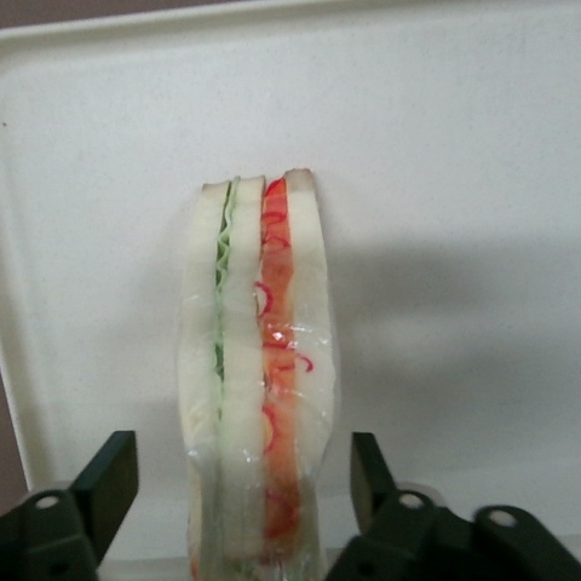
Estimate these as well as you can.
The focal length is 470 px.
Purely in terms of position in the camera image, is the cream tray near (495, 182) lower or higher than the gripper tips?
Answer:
Higher.
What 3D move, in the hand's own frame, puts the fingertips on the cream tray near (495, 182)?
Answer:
102 millimeters right, 94 millimeters up and 47 millimeters forward.
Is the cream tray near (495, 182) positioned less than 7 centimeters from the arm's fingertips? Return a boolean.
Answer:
False
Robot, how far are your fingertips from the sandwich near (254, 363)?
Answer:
42 millimeters.
